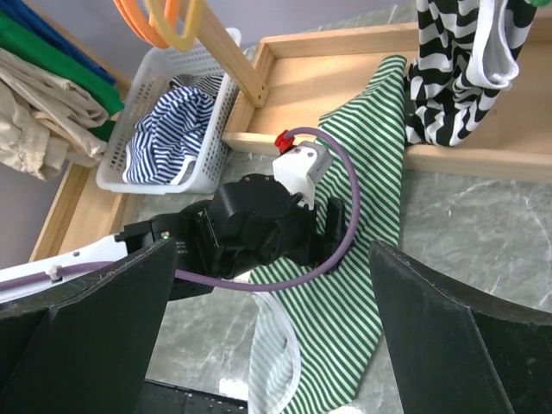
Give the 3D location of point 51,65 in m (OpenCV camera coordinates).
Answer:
(-0.373, -0.226, 0.539)

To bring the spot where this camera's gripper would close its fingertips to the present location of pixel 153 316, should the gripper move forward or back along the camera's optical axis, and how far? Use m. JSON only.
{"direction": "back", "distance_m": 0.024}

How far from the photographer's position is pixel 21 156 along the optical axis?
61.2cm

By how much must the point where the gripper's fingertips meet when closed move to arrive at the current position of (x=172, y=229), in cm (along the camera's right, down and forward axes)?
(-10.2, 0.5, 17.9)

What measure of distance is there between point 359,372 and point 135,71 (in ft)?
2.950

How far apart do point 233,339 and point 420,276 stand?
492 millimetres

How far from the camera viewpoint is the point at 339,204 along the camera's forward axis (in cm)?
40.0

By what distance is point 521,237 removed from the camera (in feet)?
1.375

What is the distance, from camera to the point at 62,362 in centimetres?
7.5

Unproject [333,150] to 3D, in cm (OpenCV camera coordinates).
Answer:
(7.4, -8.0, 49.7)

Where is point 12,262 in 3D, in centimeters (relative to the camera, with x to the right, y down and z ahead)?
(-61.5, 13.0, 76.2)

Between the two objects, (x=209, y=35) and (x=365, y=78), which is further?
(x=365, y=78)

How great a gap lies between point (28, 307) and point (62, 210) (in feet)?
2.871

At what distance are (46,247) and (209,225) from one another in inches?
26.09

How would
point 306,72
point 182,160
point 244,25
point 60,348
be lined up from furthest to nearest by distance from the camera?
1. point 244,25
2. point 306,72
3. point 182,160
4. point 60,348

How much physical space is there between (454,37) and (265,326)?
1.478 ft

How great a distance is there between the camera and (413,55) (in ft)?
1.874

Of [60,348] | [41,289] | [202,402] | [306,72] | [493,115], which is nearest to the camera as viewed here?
[60,348]

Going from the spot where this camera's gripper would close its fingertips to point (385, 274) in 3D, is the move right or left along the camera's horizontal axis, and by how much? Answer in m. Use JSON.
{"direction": "right", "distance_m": 0.044}

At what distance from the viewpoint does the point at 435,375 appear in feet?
0.277

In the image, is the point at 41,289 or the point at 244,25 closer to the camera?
the point at 41,289

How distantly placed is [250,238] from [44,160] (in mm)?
514

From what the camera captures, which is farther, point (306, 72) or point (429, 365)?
point (306, 72)

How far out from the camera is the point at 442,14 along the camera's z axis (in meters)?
0.336

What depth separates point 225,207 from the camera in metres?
0.298

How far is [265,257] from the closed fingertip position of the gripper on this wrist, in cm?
21.5

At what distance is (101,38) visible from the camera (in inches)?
32.15
